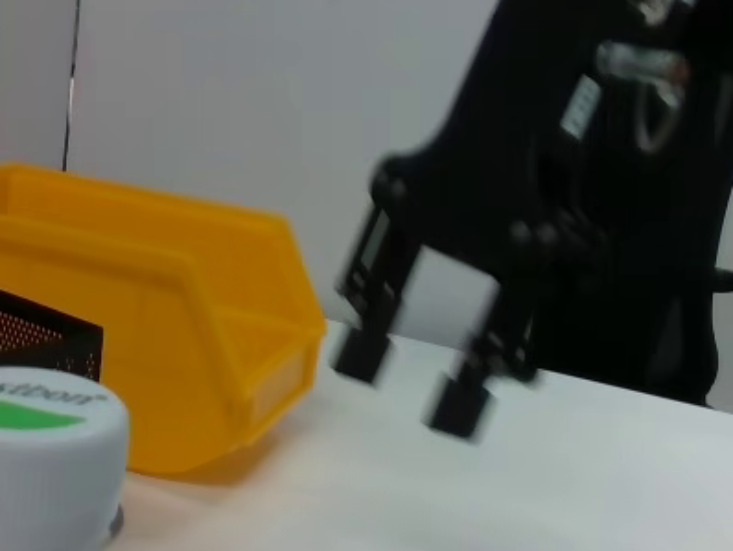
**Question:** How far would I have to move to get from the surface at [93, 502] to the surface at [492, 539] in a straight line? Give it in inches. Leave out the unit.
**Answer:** 16.5

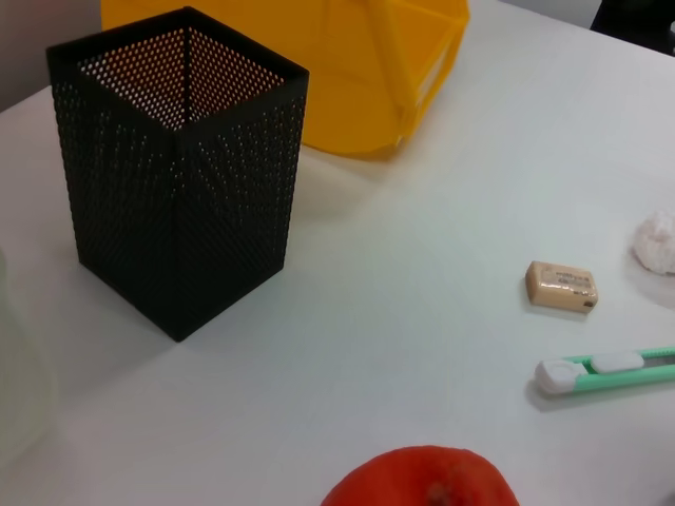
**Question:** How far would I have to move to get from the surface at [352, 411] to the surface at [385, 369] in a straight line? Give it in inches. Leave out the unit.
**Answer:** 1.1

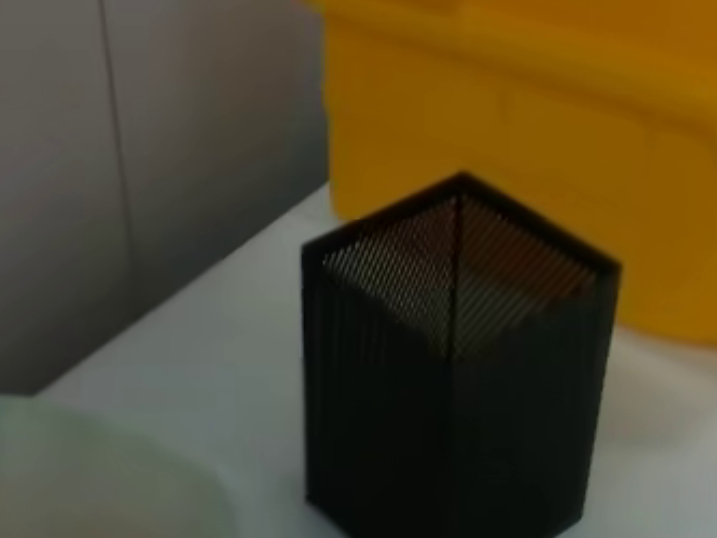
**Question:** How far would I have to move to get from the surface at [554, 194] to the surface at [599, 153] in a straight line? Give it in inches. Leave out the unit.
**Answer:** 1.2

